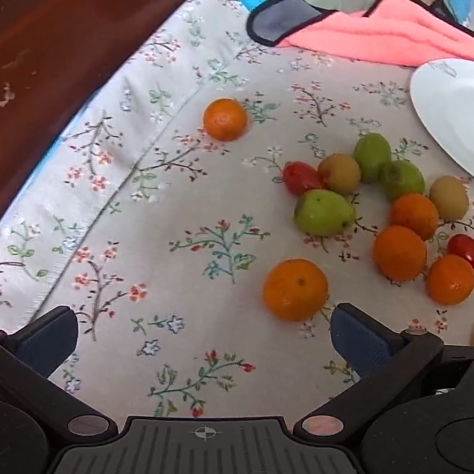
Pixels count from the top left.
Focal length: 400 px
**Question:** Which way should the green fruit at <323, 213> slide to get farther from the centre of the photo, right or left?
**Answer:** right

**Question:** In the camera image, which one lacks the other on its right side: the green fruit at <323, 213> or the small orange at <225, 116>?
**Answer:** the green fruit

